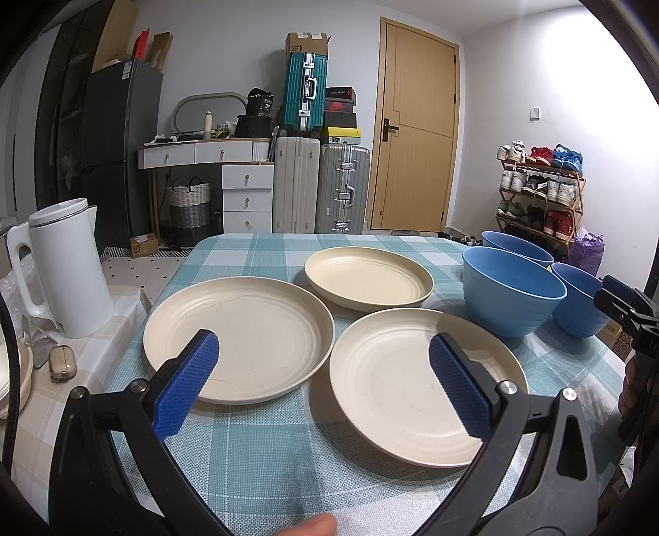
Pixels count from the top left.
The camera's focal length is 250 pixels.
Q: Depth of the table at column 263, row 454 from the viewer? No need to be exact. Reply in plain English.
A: I'd say 13 centimetres.
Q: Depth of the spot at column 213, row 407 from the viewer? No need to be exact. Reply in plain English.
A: I'd say 16 centimetres.
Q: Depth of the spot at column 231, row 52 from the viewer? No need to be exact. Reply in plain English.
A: I'd say 149 centimetres.
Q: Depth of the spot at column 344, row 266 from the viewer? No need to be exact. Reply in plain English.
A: I'd say 43 centimetres.
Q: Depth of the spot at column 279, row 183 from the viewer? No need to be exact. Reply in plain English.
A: I'd say 159 centimetres.
